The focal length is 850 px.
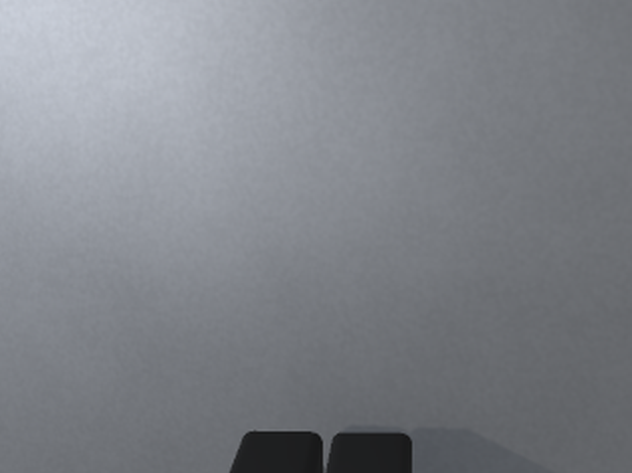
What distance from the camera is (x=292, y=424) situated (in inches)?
4.07

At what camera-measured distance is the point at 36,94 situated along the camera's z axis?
0.352 feet

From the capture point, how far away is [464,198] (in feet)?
0.304

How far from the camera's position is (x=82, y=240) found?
0.356 ft

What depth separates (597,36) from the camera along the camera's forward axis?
0.280 ft

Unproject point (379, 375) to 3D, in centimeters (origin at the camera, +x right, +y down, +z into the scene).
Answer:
(0.7, 1.6, 9.9)

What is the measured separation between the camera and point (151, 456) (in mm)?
110

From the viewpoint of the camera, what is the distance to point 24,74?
0.107 meters

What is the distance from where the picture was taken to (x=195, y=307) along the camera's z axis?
4.14 inches

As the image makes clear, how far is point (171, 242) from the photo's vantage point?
0.344 ft
